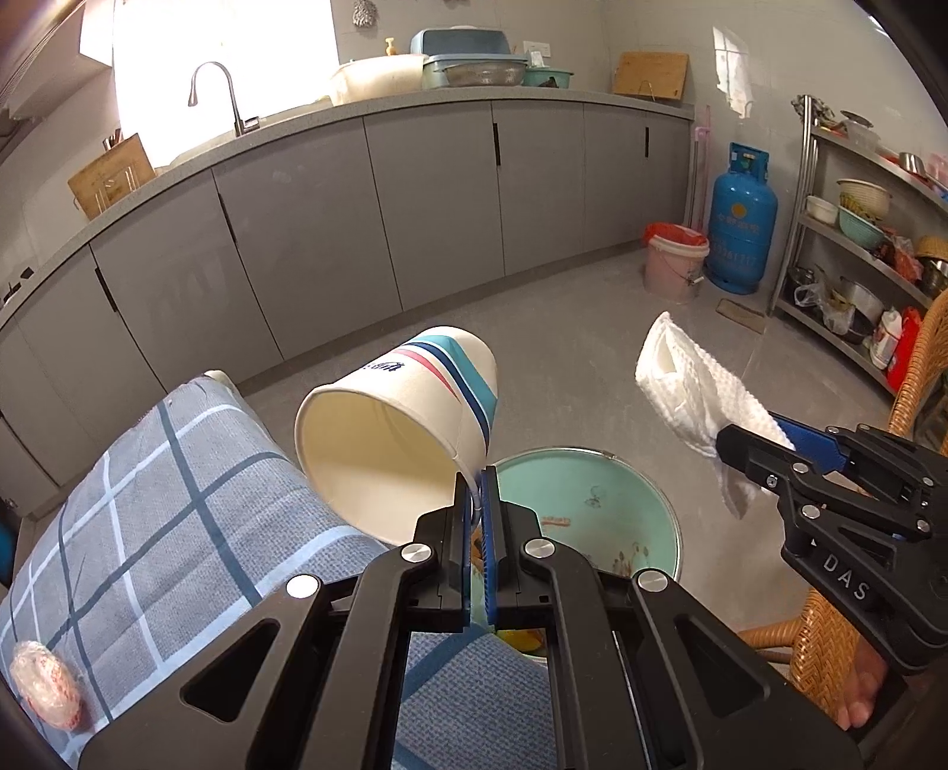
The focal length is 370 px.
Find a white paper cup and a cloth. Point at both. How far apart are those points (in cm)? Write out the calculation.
White paper cup: at (386, 437), depth ≈ 15.1 cm
Cloth: at (689, 388), depth ≈ 13.3 cm
Difference across the image ≈ 12.8 cm
Depth difference = 15.1 − 13.3 = 1.8 cm
Total distance = √(difference across the image² + depth difference²) = √(12.8² + 1.8²) = 12.9 cm
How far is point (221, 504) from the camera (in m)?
0.221
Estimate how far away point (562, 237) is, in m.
1.327
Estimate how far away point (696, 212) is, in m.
1.491
